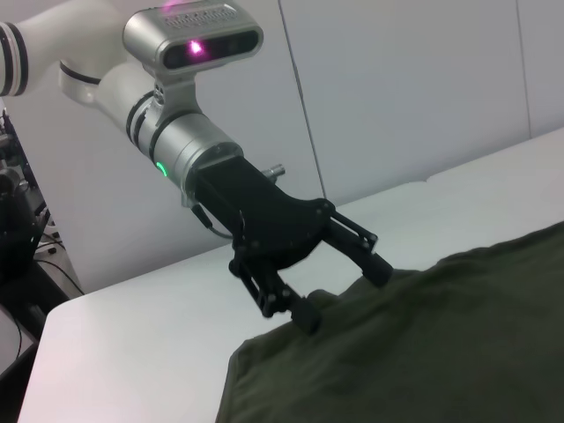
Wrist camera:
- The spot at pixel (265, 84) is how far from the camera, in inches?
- ~31.6 inches
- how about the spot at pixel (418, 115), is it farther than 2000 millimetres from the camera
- no
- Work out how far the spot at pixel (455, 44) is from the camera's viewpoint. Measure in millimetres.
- ~860 millimetres
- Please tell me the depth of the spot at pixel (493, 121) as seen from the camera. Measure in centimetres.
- ~91.4 centimetres
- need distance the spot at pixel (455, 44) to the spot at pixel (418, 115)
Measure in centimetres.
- ~12.2 centimetres
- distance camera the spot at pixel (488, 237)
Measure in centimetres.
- ~62.1 centimetres
